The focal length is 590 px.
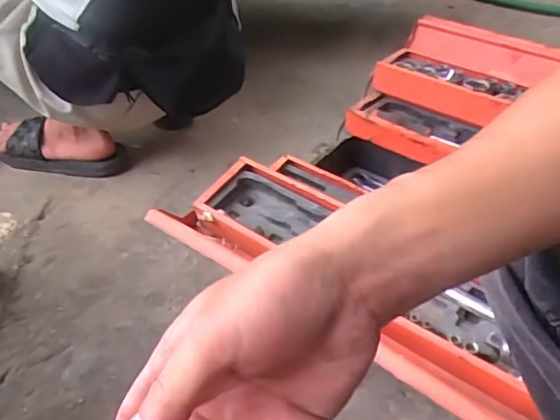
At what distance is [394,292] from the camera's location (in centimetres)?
27.2

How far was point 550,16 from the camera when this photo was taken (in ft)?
5.415

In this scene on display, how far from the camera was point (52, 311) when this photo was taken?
808mm

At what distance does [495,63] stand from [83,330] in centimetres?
76.3

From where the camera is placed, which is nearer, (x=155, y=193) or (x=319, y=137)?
(x=155, y=193)

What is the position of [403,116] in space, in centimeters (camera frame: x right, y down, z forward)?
(19.7, -15.0, 94.9)

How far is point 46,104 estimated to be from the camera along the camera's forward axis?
890mm

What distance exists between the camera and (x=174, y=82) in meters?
0.906

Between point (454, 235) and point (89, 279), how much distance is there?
689 millimetres

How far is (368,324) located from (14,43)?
2.602 feet

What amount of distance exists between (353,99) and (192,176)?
416mm

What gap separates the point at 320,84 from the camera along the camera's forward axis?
1.280 metres

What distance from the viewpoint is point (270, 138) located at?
1.145 metres

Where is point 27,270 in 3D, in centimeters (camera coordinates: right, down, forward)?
(-38.0, 9.1, 86.7)

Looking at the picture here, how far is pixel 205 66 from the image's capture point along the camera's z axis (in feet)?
3.010

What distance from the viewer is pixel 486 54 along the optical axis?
0.982 m

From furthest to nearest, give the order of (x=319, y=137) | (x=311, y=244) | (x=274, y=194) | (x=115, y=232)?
(x=319, y=137) → (x=115, y=232) → (x=274, y=194) → (x=311, y=244)

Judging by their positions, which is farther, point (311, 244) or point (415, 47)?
point (415, 47)

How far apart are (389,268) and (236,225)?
443 millimetres

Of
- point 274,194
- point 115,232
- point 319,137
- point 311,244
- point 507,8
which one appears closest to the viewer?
point 311,244

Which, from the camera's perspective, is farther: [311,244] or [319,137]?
[319,137]

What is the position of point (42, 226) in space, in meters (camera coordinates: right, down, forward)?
(-0.386, 0.027, 0.940)
